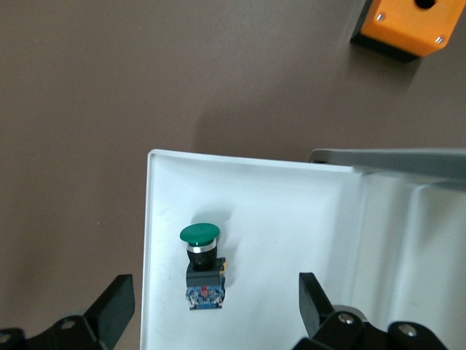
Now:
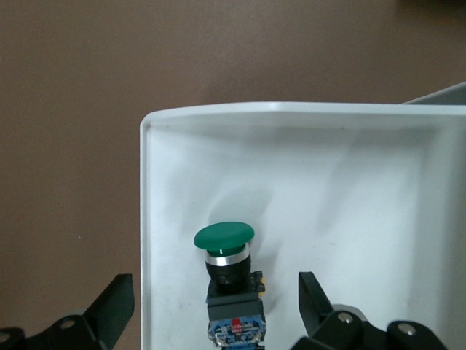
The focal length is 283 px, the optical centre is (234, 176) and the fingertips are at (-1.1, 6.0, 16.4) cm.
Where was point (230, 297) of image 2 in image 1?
[201, 273]
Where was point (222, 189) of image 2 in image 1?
[202, 201]
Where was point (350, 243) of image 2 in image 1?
[288, 243]
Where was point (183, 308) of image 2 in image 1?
[171, 279]
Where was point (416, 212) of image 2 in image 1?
[334, 225]
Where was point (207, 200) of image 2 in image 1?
[191, 207]
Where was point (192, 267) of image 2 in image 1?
[178, 251]
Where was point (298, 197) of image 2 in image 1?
[253, 210]
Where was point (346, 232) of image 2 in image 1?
[286, 235]
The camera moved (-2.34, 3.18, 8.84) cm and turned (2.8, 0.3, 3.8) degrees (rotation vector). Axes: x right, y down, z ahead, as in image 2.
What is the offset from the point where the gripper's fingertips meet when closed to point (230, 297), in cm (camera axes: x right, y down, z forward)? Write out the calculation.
In image 1: (201, 273)
Lens distortion: small
Corrected for the turn = (201, 273) rotated by (-2.8, -0.3, -3.8) degrees = (206, 291)
Shift in x = 206 - 230 = -24 px
Pixels from centre = 206 - 234 = -28 px
Depth = (focal length * move right - pixels from centre * move ahead) / shift = (283 * (-2.34) - (-28) * 8.84) / (-24) = (-662.22 - (-247.52)) / (-24) = -414.7 / (-24) = 17.3 cm
Right of the camera = (x - centre x) * depth / focal length = (230 - 234) * 17.3 / 283 = -0.2 cm
Down from the camera = (y - centre y) * depth / focal length = (297 - 176) * 17.3 / 283 = 7.4 cm
Offset = (right, down, depth) - fingertips = (-0.2, 7.4, 17.3) - (-1.1, 6.0, 16.4) = (0.9, 1.4, 0.9) cm
If I closed now, would that point be between the fingertips? maybe
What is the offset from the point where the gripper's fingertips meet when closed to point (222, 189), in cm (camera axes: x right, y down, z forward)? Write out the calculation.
In image 1: (202, 201)
Lens distortion: small
Corrected for the turn = (202, 201) rotated by (-2.8, -0.3, -3.8) degrees = (203, 217)
Shift in y = 217 - 189 = 28 px
Pixels from centre = 217 - 176 = 41 px
Depth = (focal length * move down - pixels from centre * move ahead) / shift = (283 * 3.18 - 41 * 8.84) / 28 = (899.94 - 362.44) / 28 = 537.5 / 28 = 19.2 cm
Right of the camera = (x - centre x) * depth / focal length = (222 - 234) * 19.2 / 283 = -0.8 cm
Down from the camera = (y - centre y) * depth / focal length = (189 - 176) * 19.2 / 283 = 0.9 cm
Offset = (right, down, depth) - fingertips = (-0.8, 0.9, 19.2) - (-1.1, 6.0, 16.4) = (0.3, -5.1, 2.8) cm
If I closed now, would that point be between the fingertips? no
